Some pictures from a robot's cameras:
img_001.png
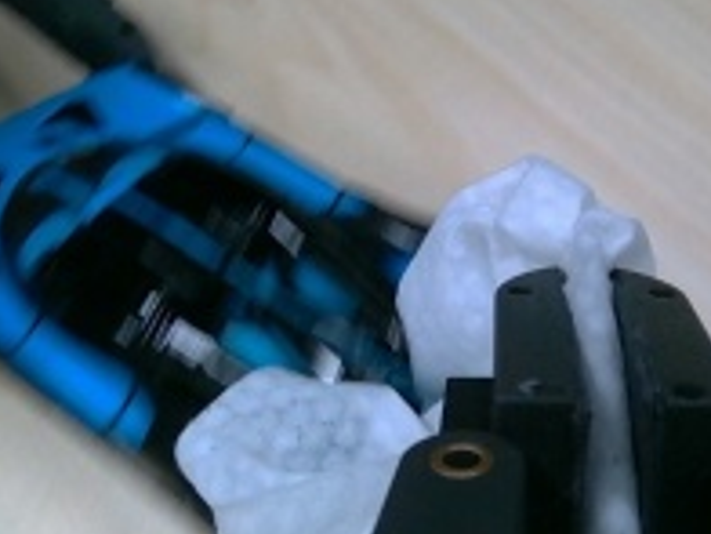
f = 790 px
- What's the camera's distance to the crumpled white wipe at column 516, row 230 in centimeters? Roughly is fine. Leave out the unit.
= 9
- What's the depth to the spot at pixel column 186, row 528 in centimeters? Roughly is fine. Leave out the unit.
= 15
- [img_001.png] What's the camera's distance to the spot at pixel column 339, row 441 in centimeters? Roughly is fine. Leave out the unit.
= 9
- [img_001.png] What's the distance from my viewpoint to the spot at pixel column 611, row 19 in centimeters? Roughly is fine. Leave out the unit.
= 20
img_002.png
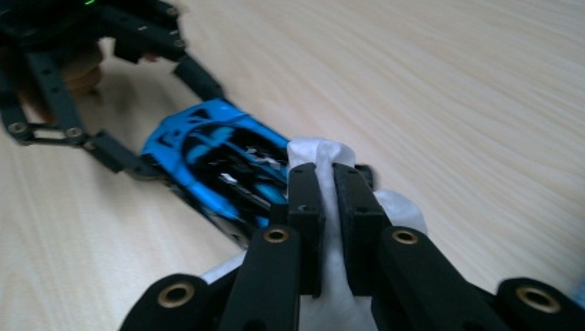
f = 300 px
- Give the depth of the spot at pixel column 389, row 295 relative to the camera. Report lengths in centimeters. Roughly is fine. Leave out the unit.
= 6
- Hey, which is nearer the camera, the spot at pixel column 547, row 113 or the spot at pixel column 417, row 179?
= spot at pixel column 417, row 179
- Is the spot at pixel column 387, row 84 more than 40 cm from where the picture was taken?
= Nope.
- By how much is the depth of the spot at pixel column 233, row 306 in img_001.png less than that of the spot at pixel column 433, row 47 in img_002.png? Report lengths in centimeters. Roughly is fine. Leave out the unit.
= 12
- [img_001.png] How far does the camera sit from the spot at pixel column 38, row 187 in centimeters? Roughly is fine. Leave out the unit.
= 17
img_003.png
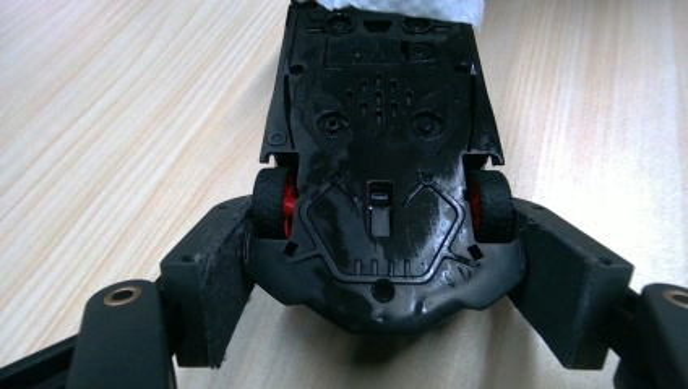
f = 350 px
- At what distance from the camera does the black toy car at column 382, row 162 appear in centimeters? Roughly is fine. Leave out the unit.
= 9
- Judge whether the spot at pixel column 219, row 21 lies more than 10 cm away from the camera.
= Yep.
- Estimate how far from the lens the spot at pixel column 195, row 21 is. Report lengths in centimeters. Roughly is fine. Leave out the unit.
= 22
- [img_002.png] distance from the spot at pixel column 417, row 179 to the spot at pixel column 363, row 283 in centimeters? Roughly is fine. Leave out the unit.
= 13
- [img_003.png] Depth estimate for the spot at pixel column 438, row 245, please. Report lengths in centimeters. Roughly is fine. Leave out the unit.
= 8
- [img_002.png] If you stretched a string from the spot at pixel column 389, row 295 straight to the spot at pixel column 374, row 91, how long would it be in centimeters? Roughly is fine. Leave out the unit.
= 20
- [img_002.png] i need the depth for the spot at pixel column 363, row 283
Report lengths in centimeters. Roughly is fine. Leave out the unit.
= 7
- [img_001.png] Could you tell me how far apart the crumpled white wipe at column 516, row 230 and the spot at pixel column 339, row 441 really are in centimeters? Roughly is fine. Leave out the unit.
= 3
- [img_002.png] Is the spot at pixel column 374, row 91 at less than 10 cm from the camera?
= Nope.
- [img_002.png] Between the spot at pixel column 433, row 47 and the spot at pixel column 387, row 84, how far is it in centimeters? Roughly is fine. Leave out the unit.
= 7
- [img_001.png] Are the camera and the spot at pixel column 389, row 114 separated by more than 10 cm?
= Yep.
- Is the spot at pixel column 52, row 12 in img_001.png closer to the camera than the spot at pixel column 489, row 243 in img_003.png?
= Nope.
